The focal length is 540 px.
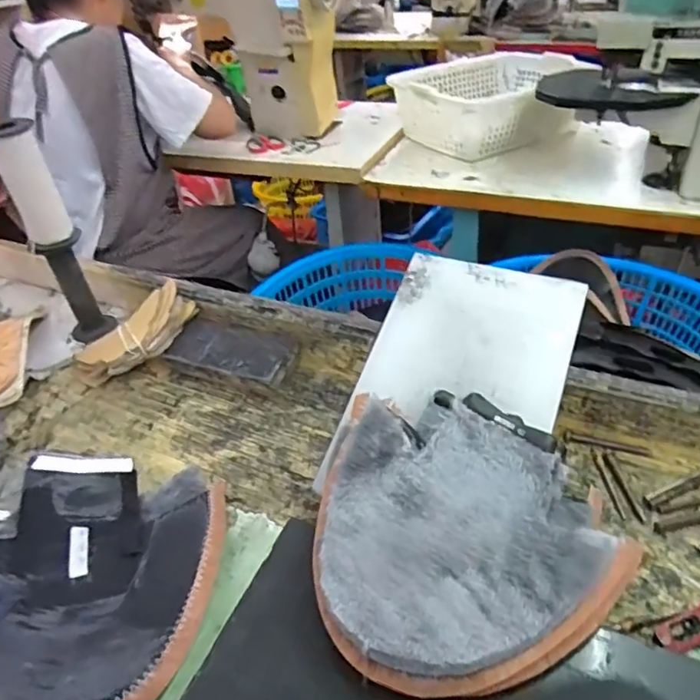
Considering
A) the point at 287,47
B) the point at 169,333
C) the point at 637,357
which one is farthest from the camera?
the point at 287,47

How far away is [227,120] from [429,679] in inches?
47.05

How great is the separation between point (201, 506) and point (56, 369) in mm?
332

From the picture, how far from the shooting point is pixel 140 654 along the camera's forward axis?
0.410 meters

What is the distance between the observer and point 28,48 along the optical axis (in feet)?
3.549

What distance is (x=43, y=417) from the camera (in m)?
0.671

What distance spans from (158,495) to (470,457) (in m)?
0.310

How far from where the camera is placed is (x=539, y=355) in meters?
0.539

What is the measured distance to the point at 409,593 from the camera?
0.389 m

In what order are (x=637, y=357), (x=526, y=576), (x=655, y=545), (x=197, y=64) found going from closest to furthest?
(x=526, y=576), (x=655, y=545), (x=637, y=357), (x=197, y=64)

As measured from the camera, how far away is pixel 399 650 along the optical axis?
358 millimetres

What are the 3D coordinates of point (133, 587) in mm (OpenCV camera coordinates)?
(-175, 192, 453)

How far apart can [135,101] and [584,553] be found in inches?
45.84

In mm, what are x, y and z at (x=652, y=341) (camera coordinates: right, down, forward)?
(486, -14, 853)

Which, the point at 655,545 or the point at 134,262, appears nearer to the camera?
the point at 655,545

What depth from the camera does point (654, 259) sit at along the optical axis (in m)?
1.319

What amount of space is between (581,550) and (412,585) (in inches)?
5.10

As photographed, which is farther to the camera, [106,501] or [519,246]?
[519,246]

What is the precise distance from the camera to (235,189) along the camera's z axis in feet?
8.376

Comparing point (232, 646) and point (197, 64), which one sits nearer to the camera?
point (232, 646)

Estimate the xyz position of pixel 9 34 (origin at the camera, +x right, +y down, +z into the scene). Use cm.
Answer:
(-68.3, -63.4, 109.4)

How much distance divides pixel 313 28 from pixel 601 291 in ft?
2.811

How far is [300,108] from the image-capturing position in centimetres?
136.2
